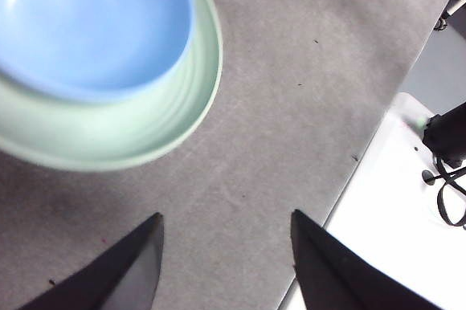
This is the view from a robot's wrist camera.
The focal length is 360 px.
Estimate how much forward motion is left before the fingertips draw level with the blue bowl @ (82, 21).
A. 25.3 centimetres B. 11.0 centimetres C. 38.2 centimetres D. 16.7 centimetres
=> D.
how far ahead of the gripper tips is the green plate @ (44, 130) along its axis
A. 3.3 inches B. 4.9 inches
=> B.
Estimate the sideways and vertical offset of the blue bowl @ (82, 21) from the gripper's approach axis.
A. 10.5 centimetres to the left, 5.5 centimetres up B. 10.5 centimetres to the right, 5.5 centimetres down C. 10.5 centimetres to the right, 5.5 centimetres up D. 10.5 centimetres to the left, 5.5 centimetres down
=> A.
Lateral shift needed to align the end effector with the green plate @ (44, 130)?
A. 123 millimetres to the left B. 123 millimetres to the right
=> A.
